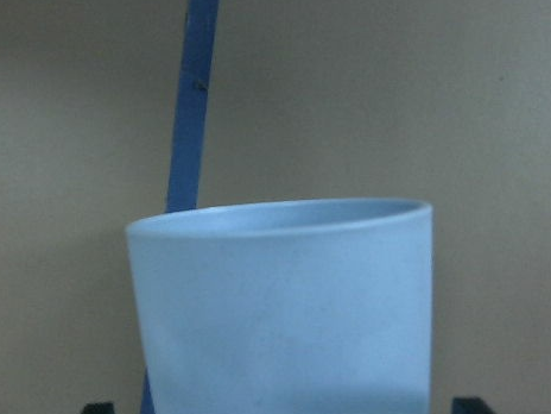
What distance is pixel [202, 286] from the camera at?
Roughly 125 millimeters.
How far would I have to move to get from pixel [353, 27] to pixel [202, 286] in a straight line?
Roughly 112 millimeters.
What is the distance between pixel [2, 120] and pixel [74, 186], measured point to point?
Roughly 30 millimeters.
what depth is pixel [62, 380] at
Roughly 173 millimeters.
Report the depth value at pixel [88, 221].
Roughly 175 millimeters.
what depth is pixel [2, 120] at
Roughly 170 millimeters.
the depth at pixel [27, 136]?
Roughly 171 millimeters.
What's the depth to pixel [74, 186]?
Roughly 174 millimeters.
